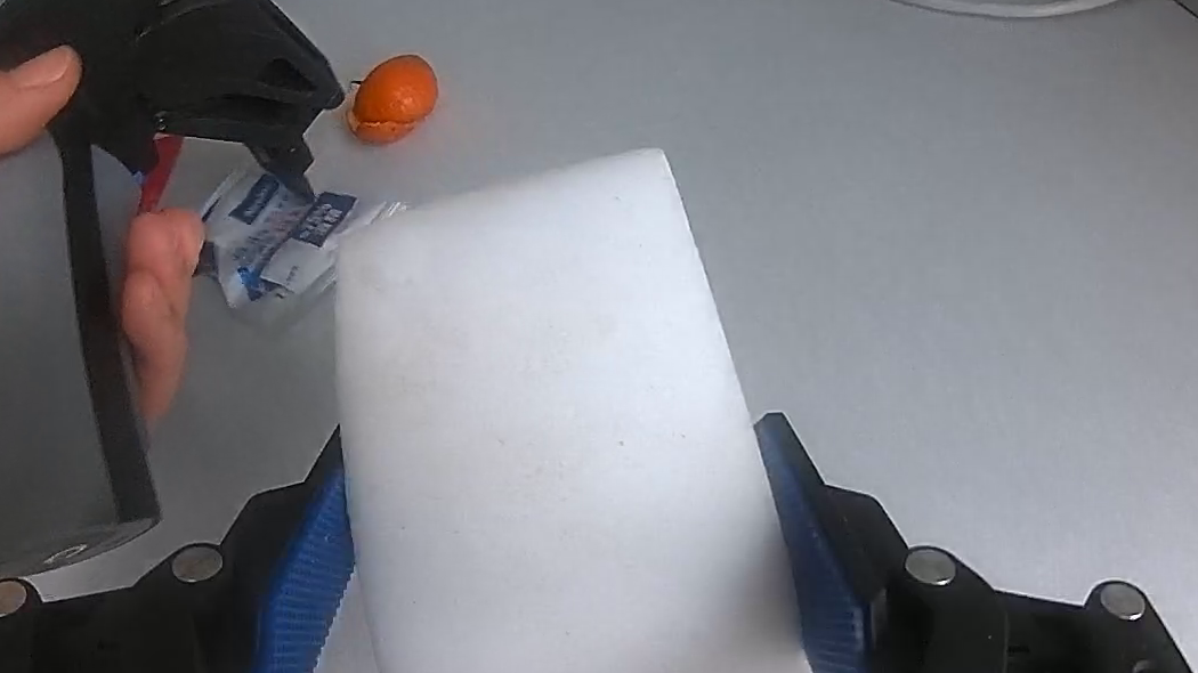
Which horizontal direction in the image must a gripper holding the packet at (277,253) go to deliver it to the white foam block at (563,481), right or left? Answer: right
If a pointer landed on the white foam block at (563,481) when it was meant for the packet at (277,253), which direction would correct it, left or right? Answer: left
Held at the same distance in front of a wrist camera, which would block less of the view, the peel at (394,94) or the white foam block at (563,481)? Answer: the peel
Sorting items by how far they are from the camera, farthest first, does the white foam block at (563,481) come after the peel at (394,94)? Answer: yes
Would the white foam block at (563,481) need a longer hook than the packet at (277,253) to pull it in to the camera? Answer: no
